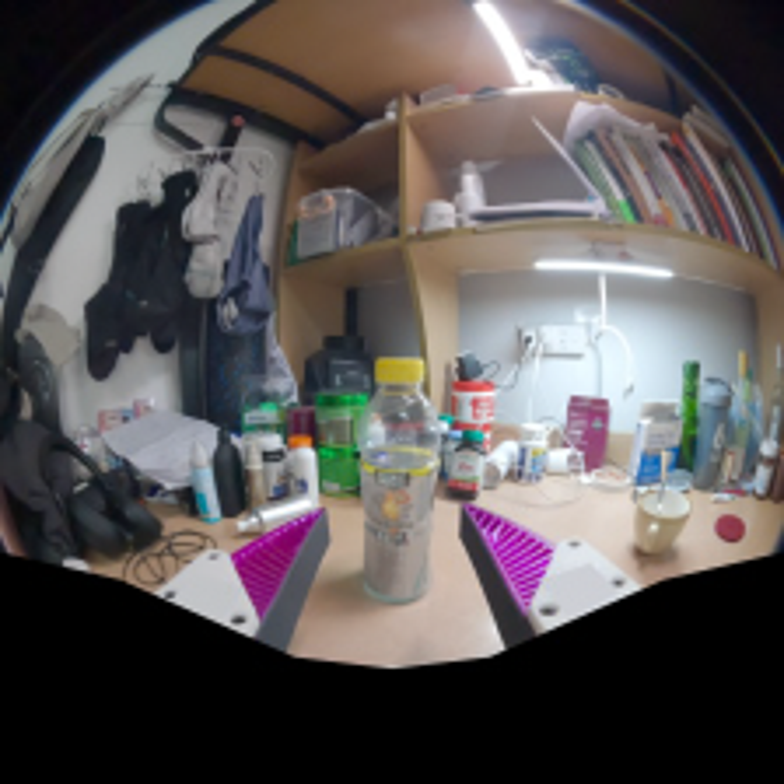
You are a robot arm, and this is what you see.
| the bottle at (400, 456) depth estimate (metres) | 0.23 |
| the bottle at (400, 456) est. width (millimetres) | 59 |
